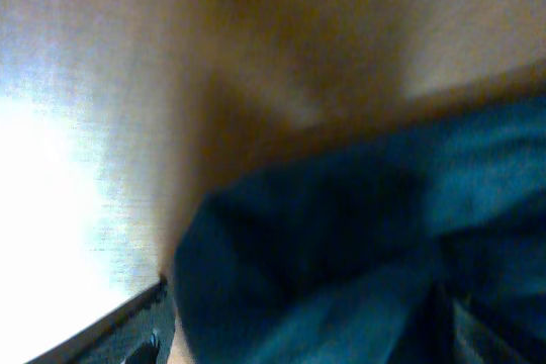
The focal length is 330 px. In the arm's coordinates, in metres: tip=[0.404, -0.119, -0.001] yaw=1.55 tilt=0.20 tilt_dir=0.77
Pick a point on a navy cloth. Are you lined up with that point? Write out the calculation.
Navy cloth: at (475, 202)
Where the gripper would land: (300, 289)
Offset right in the image ≈ 0.052 m
Offset up in the image ≈ 0.023 m
Image right, in the arm's axes = (cos(yaw), sin(yaw)) = (cos(1.55), sin(1.55)) = (0.021, 1.000)
Image up, in the arm's axes = (-sin(yaw), cos(yaw)) = (-1.000, 0.021)
Move = offset right × image right + offset up × image up = 0.052 × (0.021, 1.000) + 0.023 × (-1.000, 0.021) = (-0.022, 0.052) m
Goal = tip + move = (0.404, -0.119) + (-0.022, 0.052) = (0.382, -0.067) m
Length of the move = √((-0.022)² + 0.052²) = 0.056 m
Lined up (within 0.02 m)? 0.056 ≥ 0.02, so no
